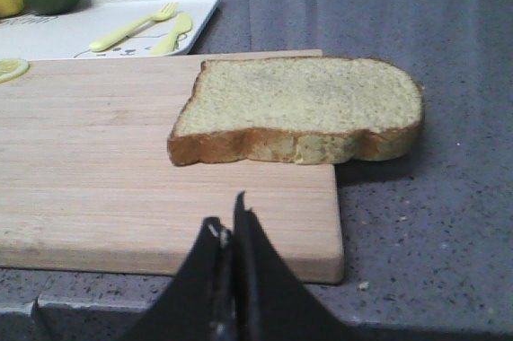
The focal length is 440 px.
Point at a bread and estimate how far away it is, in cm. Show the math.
Location: (308, 109)
Edge pixels: (181, 111), (423, 109)
Size in the image = √((423 − 181)² + (111 − 109)²) = 242 px
Actual size ≈ 13.7 cm
Distance from the camera = focal length × actual size ÷ size in the image = 440 × 13.7 ÷ 242 = 24.9 cm
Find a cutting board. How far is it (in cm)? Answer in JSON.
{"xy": [58, 178], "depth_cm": 25.0}
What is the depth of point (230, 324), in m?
0.094
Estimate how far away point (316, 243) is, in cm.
18.7
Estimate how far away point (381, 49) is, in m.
0.413
